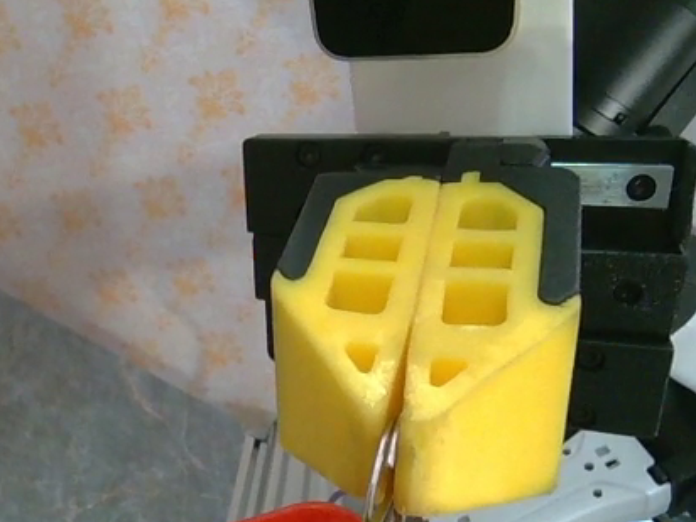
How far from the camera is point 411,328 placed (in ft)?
0.339

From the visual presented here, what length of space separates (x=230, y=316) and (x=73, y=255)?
18.7 cm

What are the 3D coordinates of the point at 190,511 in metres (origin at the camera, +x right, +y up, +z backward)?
(-0.145, -0.230, -0.582)

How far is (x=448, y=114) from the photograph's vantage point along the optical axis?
0.162m

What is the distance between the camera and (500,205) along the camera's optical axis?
0.422 ft

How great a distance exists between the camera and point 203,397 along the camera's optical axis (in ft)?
2.567

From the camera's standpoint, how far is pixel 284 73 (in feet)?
2.079

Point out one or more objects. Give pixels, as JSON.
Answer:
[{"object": "thin silvery ring", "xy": [377, 492]}]

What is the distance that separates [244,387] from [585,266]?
26.10 inches

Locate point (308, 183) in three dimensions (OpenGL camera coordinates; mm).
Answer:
(-10, 18, -160)

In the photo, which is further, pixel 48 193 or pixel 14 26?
pixel 48 193

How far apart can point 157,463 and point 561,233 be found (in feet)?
1.860

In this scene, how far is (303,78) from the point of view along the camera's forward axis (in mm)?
635

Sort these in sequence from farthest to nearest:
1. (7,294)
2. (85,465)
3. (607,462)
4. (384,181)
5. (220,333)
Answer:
(220,333) > (7,294) > (85,465) > (607,462) > (384,181)

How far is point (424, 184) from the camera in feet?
0.449

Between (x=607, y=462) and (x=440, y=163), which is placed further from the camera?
(x=607, y=462)

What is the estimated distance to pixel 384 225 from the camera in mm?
126

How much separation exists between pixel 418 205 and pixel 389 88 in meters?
0.042
